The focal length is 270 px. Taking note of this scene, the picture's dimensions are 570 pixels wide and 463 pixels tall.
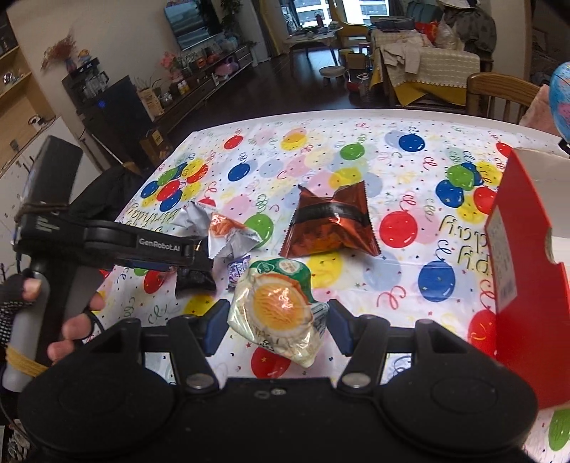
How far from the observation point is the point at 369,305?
228mm

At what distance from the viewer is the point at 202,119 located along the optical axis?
2585mm

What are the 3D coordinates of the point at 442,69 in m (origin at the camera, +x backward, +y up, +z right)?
(-1.221, 1.136, 1.072)

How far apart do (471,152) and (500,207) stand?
0.180 metres

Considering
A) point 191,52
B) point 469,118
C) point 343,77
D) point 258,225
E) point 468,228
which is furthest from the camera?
point 191,52

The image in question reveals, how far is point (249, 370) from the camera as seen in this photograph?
8.66 inches

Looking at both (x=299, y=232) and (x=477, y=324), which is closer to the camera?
(x=477, y=324)

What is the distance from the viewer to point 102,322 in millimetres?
296

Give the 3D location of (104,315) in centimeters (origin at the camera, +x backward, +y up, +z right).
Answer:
(-30.2, -10.2, -24.5)

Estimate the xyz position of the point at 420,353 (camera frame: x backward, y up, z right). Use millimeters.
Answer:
(-66, -33, 42)

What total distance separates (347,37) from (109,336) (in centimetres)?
476.8

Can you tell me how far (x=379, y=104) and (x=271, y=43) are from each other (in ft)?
9.916

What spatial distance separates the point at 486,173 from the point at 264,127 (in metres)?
0.407

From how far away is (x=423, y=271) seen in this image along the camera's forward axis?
23.2 cm

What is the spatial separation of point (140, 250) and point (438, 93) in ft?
6.590

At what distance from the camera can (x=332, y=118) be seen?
17.91 inches

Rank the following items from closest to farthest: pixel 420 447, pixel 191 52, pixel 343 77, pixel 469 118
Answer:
pixel 420 447
pixel 469 118
pixel 343 77
pixel 191 52

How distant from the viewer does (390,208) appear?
11.43 inches

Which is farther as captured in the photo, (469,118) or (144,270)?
(469,118)

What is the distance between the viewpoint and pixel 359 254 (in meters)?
0.265

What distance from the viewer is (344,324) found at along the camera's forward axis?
0.102 meters

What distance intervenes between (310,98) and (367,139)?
2.263 meters

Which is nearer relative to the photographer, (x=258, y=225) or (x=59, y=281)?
(x=59, y=281)
